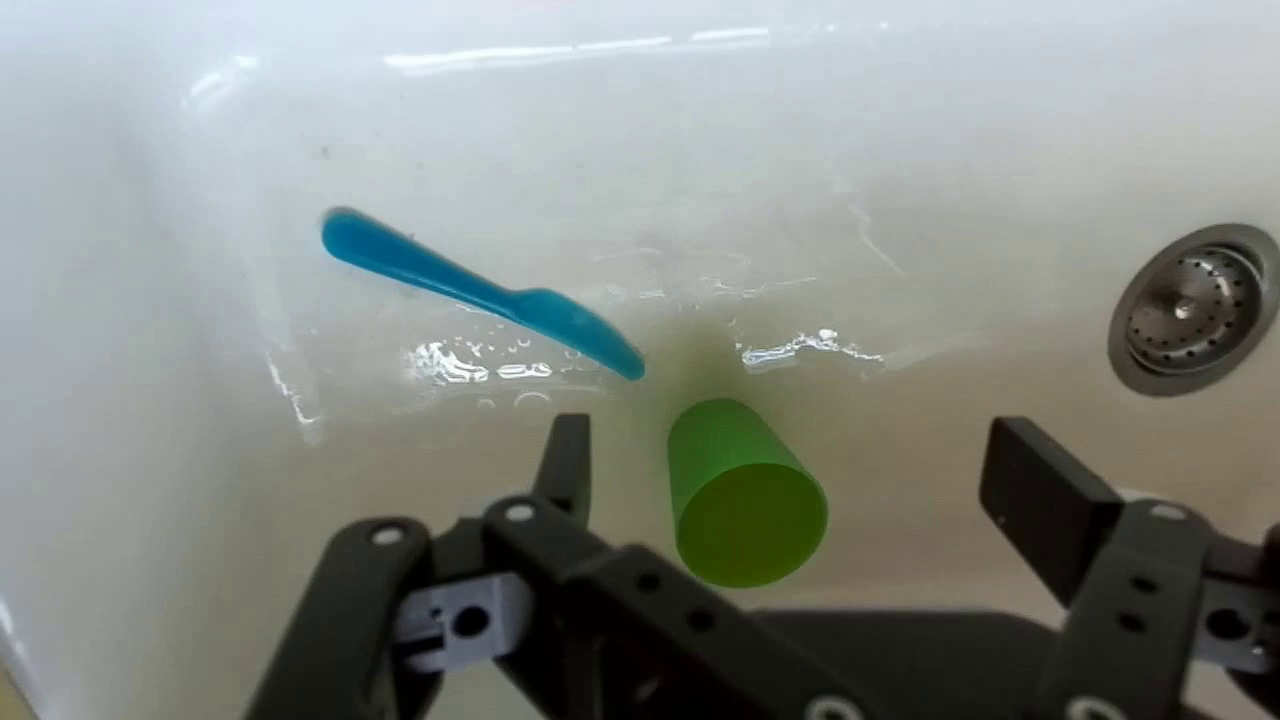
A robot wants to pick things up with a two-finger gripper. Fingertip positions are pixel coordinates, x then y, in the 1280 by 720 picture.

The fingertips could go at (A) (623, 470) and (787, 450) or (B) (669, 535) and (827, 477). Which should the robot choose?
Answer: B

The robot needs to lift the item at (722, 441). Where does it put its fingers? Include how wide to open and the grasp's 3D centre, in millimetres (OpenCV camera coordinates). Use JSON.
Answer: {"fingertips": [[658, 519], [820, 456]], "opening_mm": 90, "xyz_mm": [48, 65, 380]}

